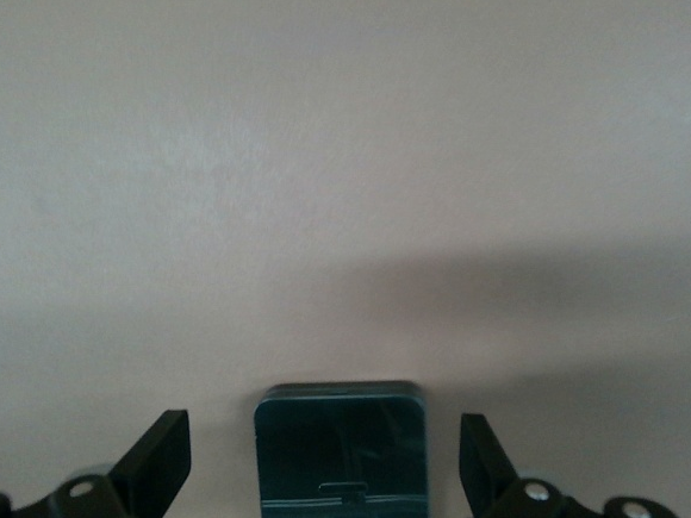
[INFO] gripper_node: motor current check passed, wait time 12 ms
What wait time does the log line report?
The log line reports a wait time of 12 ms.

Depth reading at the phone at (341, 460)? Give it in centimeters. Reply in plain English.
From the viewpoint of this photo, the phone at (341, 460) is 19.0 cm away.

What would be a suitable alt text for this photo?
A glossy dark object with rounded corners sits between two black gripper fingers against a plain pale surface.

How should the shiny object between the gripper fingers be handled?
Grip it gently by its sides so that its glossy face doesn't get scratched.

Can you tell if point (484, 341) is more than 8.9 cm away from the camera? Write 1 for yes and 0 for no.
1

Say the depth of the table at (356, 149). Give it in centimeters. Reply in plain English.
Seen from the camera, the table at (356, 149) lies at a depth of 19.6 cm.

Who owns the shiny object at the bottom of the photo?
The photo can't tell us who owns it.

